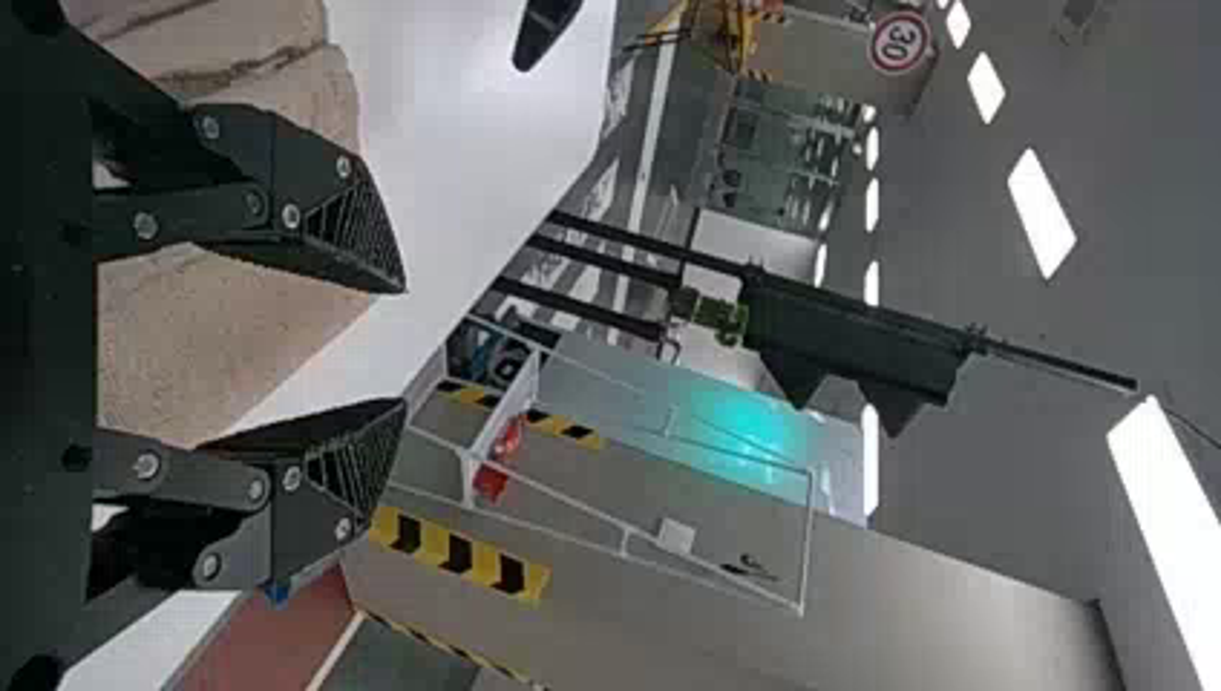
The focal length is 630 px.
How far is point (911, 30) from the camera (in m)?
5.93
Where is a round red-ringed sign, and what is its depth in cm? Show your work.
Location: (902, 41)
Opposite edges: (871, 43), (928, 43)
Size in pixels = 928 - 871 = 57 px
True size: about 52.6 cm
Depth = focal length * true size / size in pixels = 630 * 52.6 / 57 = 581.4 cm
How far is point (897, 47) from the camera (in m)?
6.05
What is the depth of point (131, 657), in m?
0.34
